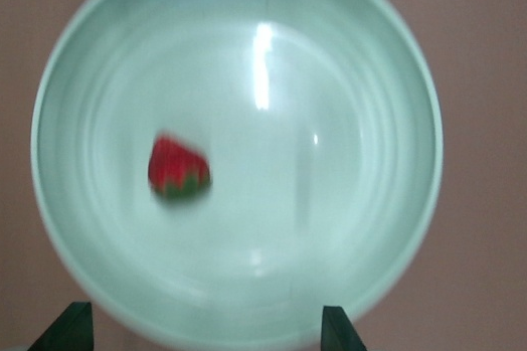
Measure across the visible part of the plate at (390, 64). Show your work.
Real size ≈ 19.9 cm
Edge pixels: (31, 146), (443, 146)
Size in the image = 443 − 31 = 412 px
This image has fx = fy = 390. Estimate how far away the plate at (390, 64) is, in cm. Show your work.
Depth = focal length × real size / size in the image = 390 × 19.9 / 412 = 18.8 cm
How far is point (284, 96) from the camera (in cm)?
20.4
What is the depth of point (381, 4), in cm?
18.1
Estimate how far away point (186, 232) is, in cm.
21.0
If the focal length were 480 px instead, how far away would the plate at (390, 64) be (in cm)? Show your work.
Depth = focal length × real size / size in the image = 480 × 19.9 / 412 = 23.2 cm
